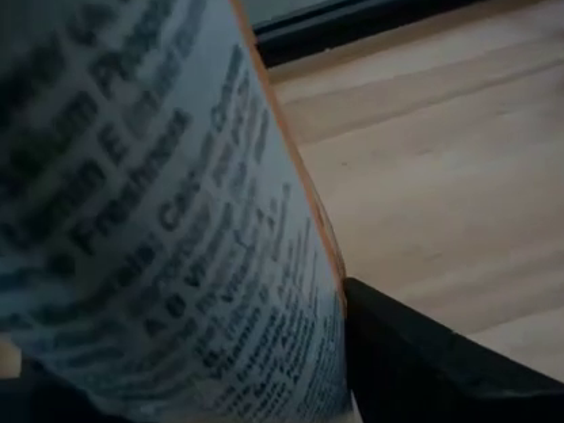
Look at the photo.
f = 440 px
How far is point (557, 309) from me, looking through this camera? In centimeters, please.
17 cm, roughly.

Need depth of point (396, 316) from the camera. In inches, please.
Looks like 3 in.

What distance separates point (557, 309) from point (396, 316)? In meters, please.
Estimated: 0.12 m.

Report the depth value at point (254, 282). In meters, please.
The depth is 0.07 m.

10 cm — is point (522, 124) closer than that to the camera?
nope

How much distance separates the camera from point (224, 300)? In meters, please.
It's about 0.06 m away.

